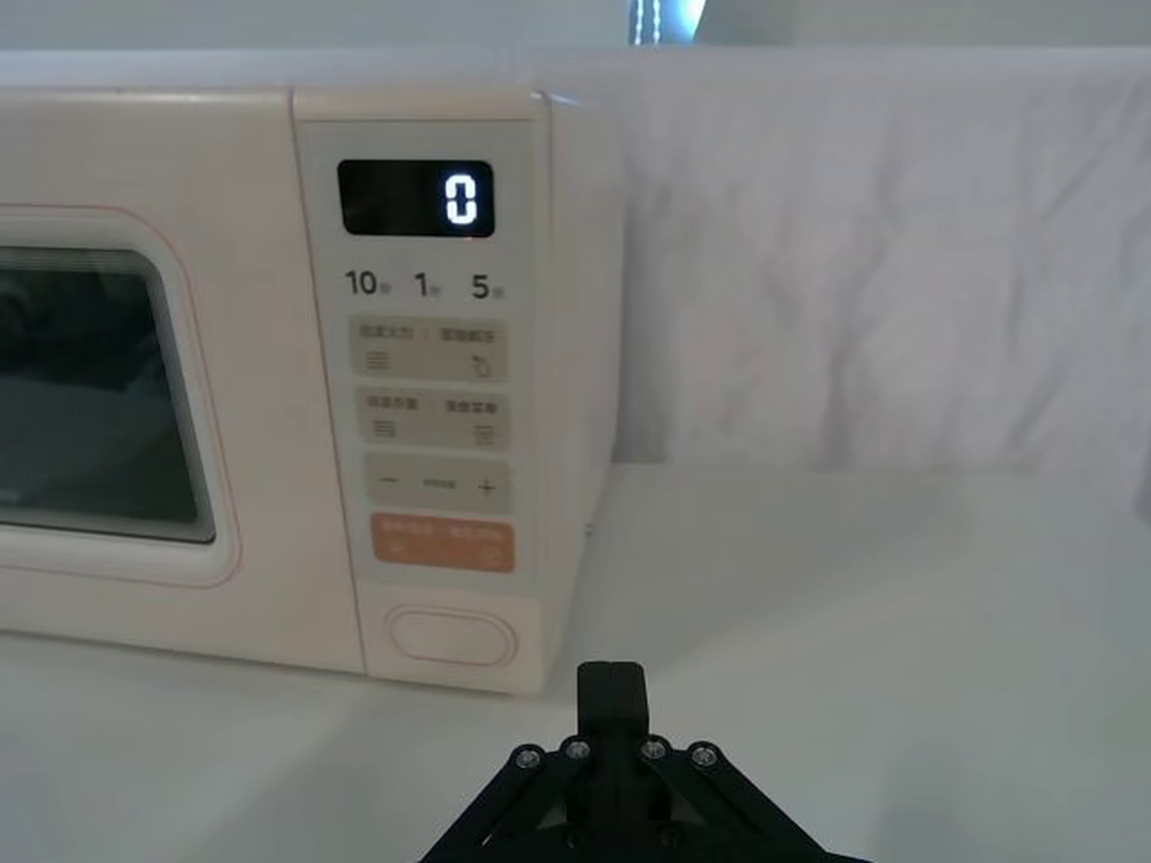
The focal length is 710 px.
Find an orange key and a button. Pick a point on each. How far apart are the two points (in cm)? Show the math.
Orange key: pixel (443, 543), depth ≈ 28.9 cm
Button: pixel (450, 639), depth ≈ 31.0 cm
Offset across the image ≈ 4.5 cm
Depth offset = 31.0 - 28.9 = 2.1 cm
Distance = sqrt(offset across the image^2 + depth offset^2) = sqrt(4.5^2 + 2.1^2) = 5.0 cm
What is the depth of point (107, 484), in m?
0.303
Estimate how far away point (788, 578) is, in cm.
41.9
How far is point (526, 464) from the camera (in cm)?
27.1
